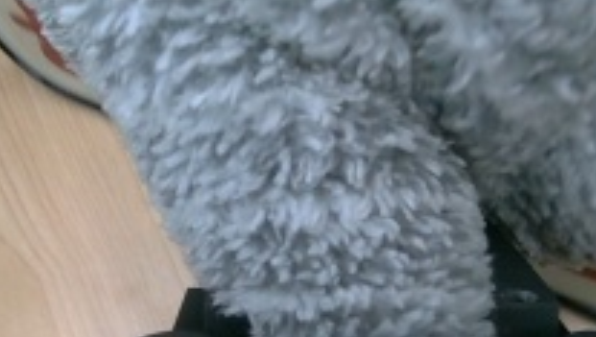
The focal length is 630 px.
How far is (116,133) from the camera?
0.642 feet

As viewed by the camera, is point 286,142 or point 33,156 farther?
point 33,156

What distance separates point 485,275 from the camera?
7.6 cm

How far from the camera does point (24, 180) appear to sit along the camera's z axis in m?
0.201

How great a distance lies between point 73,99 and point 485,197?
6.17 inches

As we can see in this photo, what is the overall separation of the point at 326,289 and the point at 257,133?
0.064ft

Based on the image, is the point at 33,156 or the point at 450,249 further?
the point at 33,156

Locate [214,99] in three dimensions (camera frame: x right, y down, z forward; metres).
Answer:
(-0.010, -0.008, 0.073)

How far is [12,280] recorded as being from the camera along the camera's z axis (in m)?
0.190

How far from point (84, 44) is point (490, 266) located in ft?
0.195

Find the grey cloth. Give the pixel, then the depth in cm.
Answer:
(344, 197), 7.2 cm

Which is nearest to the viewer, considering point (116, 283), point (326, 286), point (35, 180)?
point (326, 286)

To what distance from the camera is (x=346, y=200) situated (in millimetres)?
72

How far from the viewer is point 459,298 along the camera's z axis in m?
0.073

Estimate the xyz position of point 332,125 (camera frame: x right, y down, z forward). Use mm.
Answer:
(4, -5, 72)

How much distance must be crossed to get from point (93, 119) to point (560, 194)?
0.514ft

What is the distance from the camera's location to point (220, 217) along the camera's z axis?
0.075 meters

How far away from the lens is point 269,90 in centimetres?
7.3
